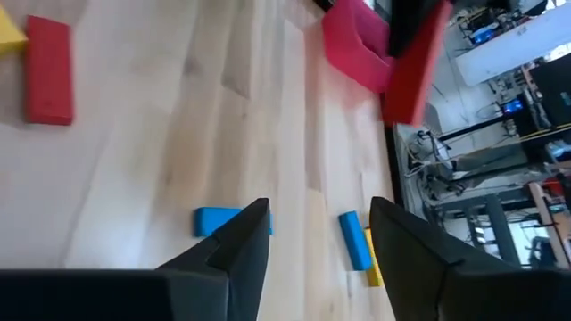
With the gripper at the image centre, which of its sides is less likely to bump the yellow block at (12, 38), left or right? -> right
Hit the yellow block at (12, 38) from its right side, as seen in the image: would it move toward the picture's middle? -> no
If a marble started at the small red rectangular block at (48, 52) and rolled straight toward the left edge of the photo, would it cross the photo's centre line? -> no
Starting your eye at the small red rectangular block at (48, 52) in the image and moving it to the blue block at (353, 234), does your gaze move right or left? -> right
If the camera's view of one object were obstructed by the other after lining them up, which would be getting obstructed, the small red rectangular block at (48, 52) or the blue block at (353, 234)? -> the blue block
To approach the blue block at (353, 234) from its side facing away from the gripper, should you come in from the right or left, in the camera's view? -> right
